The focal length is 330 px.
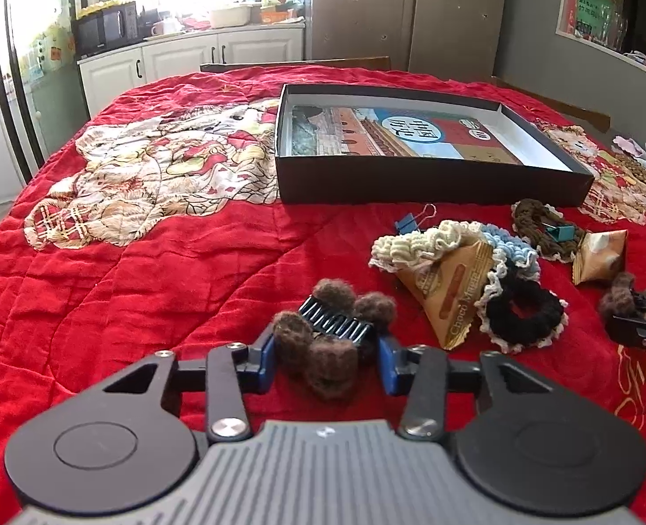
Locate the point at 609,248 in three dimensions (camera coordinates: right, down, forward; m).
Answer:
(0.218, -0.008, 0.180)

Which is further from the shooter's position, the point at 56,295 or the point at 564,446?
the point at 56,295

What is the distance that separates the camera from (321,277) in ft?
0.646

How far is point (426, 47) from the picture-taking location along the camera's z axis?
47.52 inches

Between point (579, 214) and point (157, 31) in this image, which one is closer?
point (579, 214)

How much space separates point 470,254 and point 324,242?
0.323ft

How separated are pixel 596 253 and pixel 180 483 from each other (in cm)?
27.8

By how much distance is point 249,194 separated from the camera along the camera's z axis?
0.249 m

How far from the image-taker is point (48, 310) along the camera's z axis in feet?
0.544

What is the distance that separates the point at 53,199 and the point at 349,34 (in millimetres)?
1350

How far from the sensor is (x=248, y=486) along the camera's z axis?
45 mm

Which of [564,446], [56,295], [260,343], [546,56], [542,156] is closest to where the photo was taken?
[564,446]

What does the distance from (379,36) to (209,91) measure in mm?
1085

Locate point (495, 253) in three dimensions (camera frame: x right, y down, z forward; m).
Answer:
(0.091, -0.004, 0.158)

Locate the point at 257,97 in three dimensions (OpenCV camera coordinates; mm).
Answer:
(-100, -250, 450)

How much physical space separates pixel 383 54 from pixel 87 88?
1707mm

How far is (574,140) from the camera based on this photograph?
436 millimetres

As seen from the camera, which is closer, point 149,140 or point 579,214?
point 579,214

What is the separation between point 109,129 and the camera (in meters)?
0.376

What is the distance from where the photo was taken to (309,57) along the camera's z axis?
4.218 ft

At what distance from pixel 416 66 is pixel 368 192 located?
1.383 meters

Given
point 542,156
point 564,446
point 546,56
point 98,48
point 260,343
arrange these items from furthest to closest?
1. point 98,48
2. point 546,56
3. point 542,156
4. point 260,343
5. point 564,446

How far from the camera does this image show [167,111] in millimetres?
407
